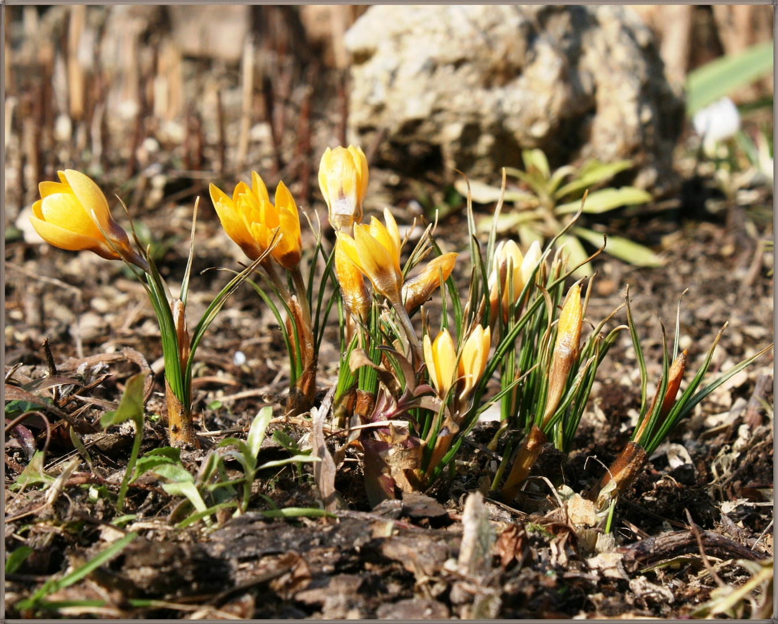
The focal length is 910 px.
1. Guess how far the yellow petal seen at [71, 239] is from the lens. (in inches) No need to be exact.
10 inches from the camera.
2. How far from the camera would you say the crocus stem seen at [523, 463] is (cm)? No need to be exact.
The depth is 26 centimetres.
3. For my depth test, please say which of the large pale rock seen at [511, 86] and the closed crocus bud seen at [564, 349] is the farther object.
The farther one is the large pale rock.
